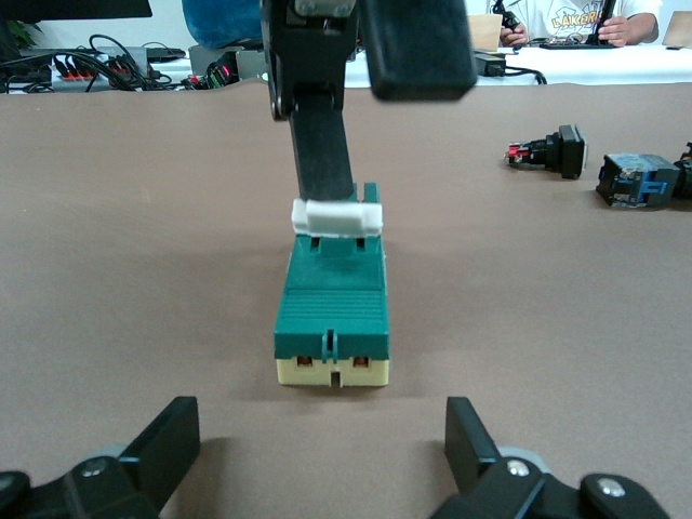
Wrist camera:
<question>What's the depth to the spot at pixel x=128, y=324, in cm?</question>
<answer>About 20.0 centimetres</answer>
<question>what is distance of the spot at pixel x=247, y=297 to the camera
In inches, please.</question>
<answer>About 8.6 inches</answer>
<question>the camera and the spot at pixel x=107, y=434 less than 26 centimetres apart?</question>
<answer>Yes</answer>
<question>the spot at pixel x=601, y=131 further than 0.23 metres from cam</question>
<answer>Yes</answer>
